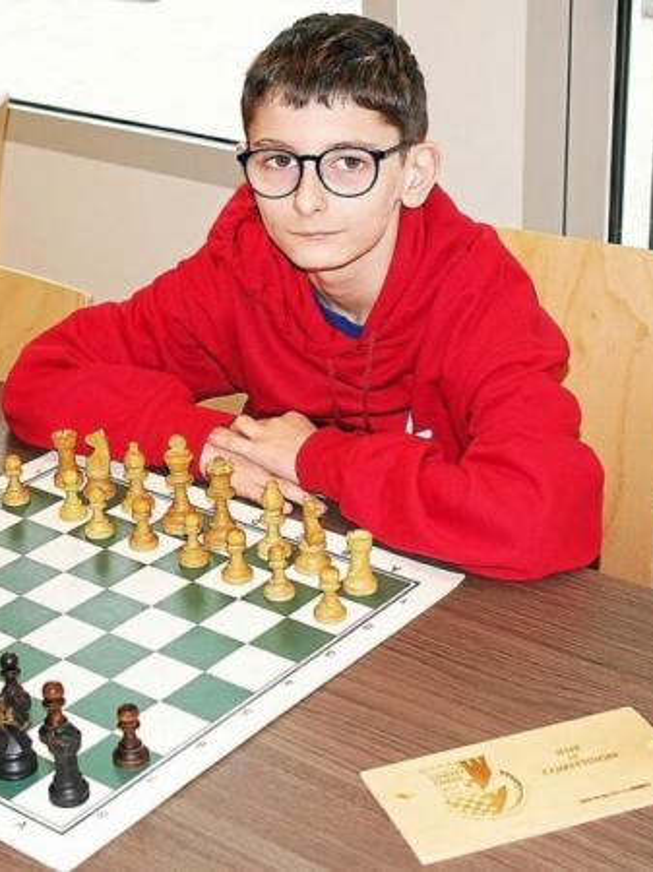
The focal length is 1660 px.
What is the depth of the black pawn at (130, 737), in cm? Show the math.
Edges: (131, 703), (131, 770)
Real size ≈ 5.3 cm
Size in the image = 770 - 703 = 67 px
Depth = focal length · real size / size in the image = 1660 · 5.3 / 67 = 131.3 cm
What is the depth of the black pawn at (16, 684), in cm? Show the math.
Edges: (4, 652), (24, 716)
Real size ≈ 5.5 cm
Size in the image = √((24 - 4)² + (716 - 652)²) = 67 px
Depth = focal length · real size / size in the image = 1660 · 5.5 / 67 = 136.3 cm
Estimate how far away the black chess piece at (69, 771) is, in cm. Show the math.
Edges: (68, 721), (69, 809)
Real size ≈ 6.7 cm
Size in the image = √((69 - 68)² + (809 - 721)²) = 88 px
Depth = focal length · real size / size in the image = 1660 · 6.7 / 88 = 126.4 cm
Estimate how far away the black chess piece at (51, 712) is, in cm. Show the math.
Edges: (52, 680), (47, 743)
Real size ≈ 5.0 cm
Size in the image = √((52 - 47)² + (743 - 680)²) = 63 px
Depth = focal length · real size / size in the image = 1660 · 5.0 / 63 = 131.7 cm
